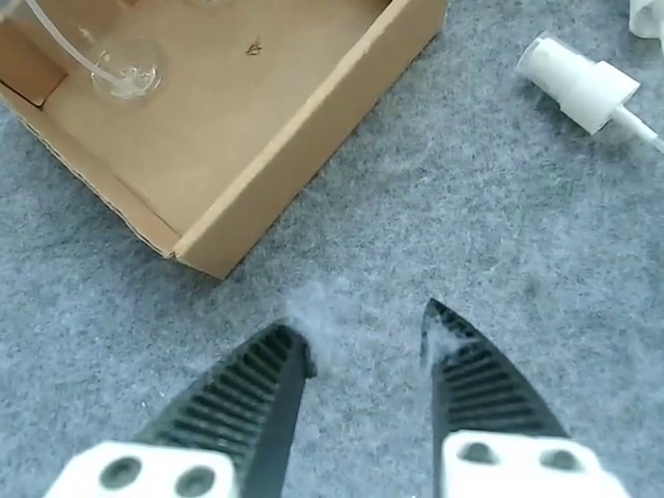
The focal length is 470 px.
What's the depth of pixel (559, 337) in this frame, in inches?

6.8 in.

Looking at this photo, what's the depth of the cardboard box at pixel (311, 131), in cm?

18.0 cm.

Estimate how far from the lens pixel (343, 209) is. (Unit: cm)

20.3 cm.

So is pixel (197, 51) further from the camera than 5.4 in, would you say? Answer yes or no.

Yes.

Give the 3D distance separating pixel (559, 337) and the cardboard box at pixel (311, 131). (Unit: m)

0.120 m.

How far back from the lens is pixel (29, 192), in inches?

9.4 in.

